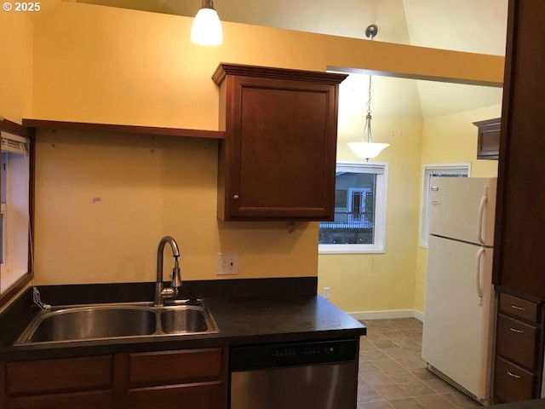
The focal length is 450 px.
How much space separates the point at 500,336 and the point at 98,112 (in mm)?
3047

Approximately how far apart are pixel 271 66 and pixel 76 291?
1600mm

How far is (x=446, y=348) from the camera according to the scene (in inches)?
145

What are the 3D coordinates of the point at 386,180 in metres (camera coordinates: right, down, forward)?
(1.35, -0.29, 5.30)

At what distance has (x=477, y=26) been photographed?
3461mm

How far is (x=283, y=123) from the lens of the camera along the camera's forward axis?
7.55 feet

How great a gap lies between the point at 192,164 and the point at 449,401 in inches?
104

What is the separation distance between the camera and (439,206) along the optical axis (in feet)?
12.5

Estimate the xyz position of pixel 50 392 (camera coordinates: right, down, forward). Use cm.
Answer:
(-90, 76, 181)

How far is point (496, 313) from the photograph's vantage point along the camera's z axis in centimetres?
329

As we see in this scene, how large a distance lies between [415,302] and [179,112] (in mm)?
4122

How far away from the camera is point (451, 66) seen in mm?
2777

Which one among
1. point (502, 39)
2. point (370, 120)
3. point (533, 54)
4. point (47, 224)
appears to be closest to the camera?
point (533, 54)

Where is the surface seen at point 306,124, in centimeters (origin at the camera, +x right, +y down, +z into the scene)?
(18, -42, 234)

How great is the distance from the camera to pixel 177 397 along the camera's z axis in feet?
6.42

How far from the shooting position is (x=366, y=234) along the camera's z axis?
213 inches

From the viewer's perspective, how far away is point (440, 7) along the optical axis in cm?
355

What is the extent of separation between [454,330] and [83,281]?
2.82 metres

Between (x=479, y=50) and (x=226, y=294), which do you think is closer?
(x=226, y=294)

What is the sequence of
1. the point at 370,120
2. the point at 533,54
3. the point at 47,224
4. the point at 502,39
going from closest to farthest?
the point at 533,54
the point at 47,224
the point at 502,39
the point at 370,120

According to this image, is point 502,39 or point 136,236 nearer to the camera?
point 136,236

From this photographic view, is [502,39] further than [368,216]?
No

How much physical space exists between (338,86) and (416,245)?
3514 mm
